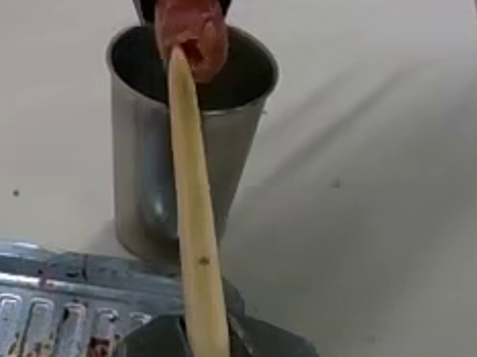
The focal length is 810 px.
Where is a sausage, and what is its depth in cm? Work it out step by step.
Position in the image: (190, 17)
Edge pixels: (157, 3), (217, 3)
Size in the image = 217 − 157 = 60 px
Actual size ≈ 1.4 cm
Distance = focal length × actual size ÷ size in the image = 810 × 1.4 ÷ 60 = 18.9 cm
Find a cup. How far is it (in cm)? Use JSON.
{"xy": [139, 143], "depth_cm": 29.2}
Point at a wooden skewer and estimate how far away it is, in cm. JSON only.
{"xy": [198, 247], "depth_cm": 10.0}
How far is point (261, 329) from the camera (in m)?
0.083
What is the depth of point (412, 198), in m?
0.363
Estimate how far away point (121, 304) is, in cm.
30.6
